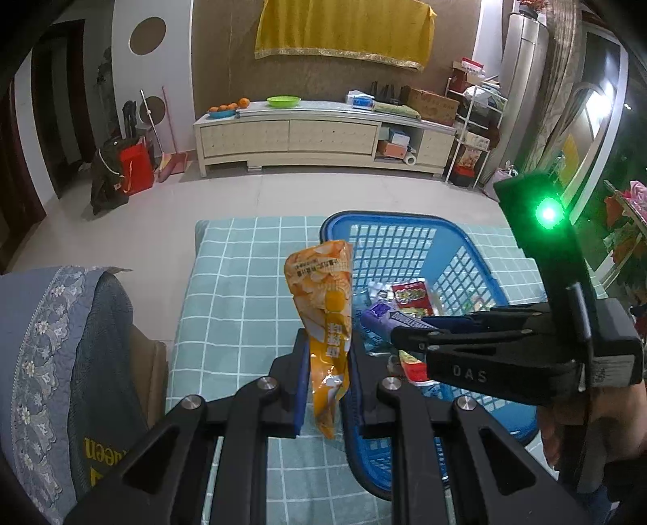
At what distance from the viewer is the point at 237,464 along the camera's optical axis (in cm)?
4.3

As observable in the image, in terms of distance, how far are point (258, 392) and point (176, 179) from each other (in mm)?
1621

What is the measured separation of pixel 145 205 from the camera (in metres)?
1.091

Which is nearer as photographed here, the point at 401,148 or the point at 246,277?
the point at 246,277

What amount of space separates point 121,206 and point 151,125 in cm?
57.6

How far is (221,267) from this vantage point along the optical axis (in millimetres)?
349

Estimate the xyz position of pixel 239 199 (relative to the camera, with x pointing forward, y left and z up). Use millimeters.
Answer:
(1128, 423, 372)

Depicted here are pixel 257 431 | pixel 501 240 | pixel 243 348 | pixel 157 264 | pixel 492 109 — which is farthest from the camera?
pixel 492 109

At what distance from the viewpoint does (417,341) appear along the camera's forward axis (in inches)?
6.21

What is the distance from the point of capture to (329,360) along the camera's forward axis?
11.3cm

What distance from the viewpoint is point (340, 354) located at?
113 millimetres

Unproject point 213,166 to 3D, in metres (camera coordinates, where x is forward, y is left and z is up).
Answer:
(1.344, 0.707, 0.685)

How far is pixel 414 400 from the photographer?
66 mm

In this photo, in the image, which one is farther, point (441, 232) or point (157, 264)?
point (157, 264)

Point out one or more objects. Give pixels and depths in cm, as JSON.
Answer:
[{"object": "orange snack packet", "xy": [328, 315], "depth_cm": 11.7}, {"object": "blue basket", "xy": [404, 226], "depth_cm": 27.5}]

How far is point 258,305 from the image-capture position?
12.42 inches

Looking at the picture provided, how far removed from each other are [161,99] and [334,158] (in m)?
1.242

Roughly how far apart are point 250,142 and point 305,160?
335mm
